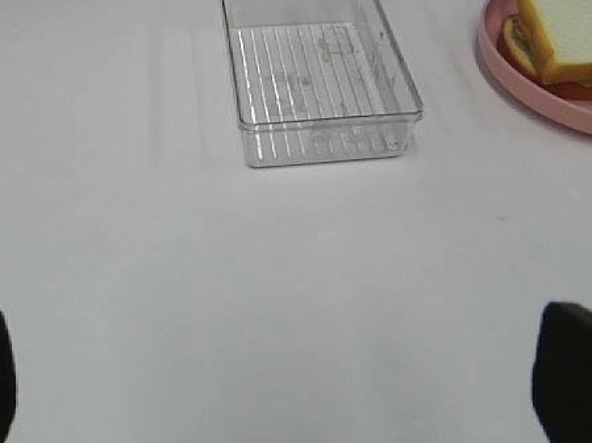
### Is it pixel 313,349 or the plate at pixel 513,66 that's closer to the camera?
Pixel 313,349

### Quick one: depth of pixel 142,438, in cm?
35.5 cm

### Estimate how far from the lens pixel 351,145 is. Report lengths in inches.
18.9 in

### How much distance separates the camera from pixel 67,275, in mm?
413 mm

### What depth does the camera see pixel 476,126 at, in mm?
519 mm

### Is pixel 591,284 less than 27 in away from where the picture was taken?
Yes

